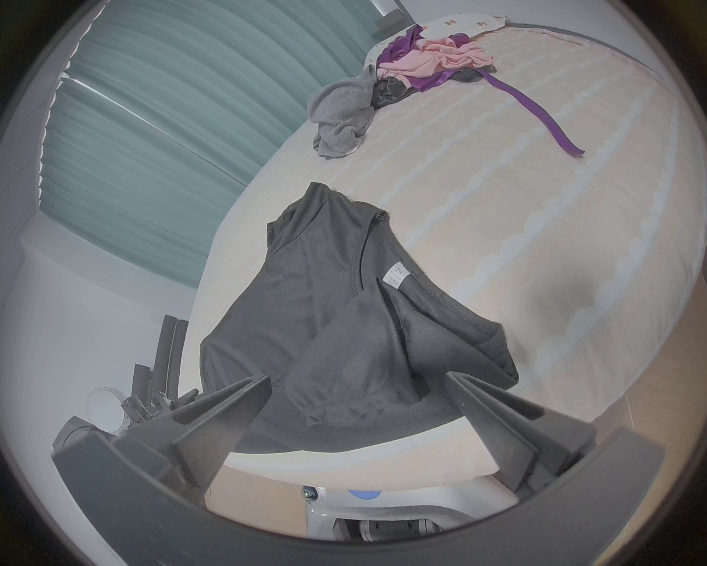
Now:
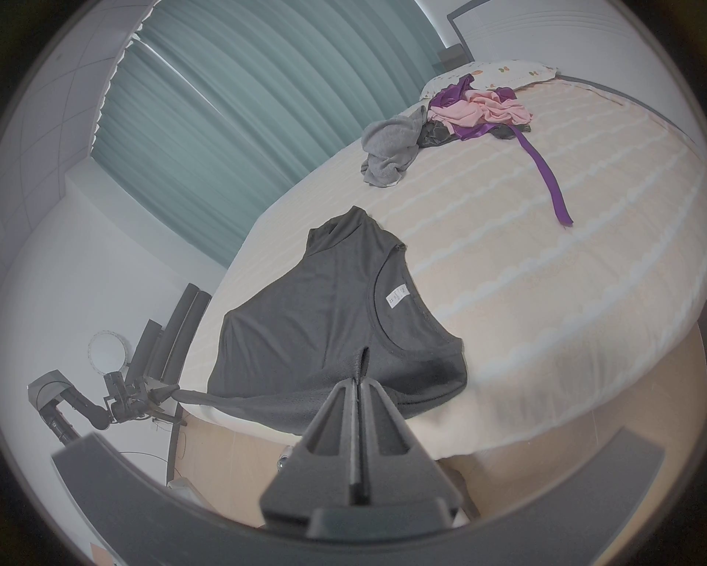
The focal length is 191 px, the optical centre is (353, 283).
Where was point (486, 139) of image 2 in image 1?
[450, 85]
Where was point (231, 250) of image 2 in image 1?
[198, 271]
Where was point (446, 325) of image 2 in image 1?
[474, 307]
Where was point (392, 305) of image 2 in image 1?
[391, 294]
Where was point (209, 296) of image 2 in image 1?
[187, 324]
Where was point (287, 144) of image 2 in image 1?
[232, 144]
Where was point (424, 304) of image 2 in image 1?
[434, 284]
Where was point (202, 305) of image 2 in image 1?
[182, 336]
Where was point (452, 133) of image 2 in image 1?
[409, 86]
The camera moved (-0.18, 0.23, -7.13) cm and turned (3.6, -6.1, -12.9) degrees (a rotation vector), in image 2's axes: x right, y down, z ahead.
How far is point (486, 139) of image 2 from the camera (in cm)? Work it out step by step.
In image 1: (450, 85)
Lens distortion: too large to triangulate
Depth ≈ 30.9 cm
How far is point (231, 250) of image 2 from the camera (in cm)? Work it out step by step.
In image 1: (198, 271)
Lens distortion: too large to triangulate
Depth ≈ 230.5 cm
